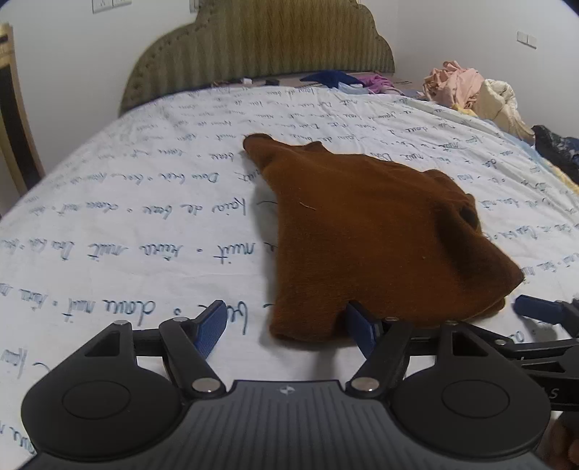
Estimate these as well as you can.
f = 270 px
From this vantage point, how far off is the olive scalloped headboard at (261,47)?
112.2 centimetres
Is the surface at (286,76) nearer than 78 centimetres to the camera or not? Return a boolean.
False
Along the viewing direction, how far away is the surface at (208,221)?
26.3 centimetres
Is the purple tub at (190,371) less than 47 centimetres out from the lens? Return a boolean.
Purple tub not found
